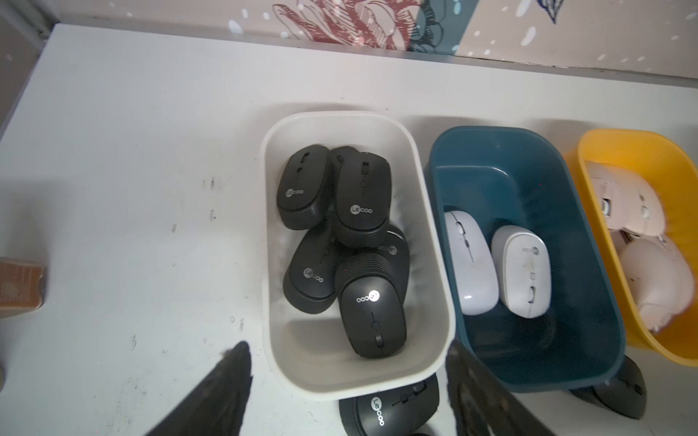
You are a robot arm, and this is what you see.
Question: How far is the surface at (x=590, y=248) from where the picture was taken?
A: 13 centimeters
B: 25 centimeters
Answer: B: 25 centimeters

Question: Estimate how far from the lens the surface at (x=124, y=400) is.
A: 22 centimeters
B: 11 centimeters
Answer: A: 22 centimeters

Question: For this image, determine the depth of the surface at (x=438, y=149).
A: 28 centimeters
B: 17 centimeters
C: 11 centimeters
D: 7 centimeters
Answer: A: 28 centimeters

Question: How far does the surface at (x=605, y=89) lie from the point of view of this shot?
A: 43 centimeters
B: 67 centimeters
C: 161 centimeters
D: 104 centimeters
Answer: A: 43 centimeters

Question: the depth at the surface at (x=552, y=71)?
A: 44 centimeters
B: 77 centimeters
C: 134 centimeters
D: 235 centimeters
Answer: A: 44 centimeters

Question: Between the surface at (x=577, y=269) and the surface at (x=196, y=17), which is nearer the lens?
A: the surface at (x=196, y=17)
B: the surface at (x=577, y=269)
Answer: B: the surface at (x=577, y=269)

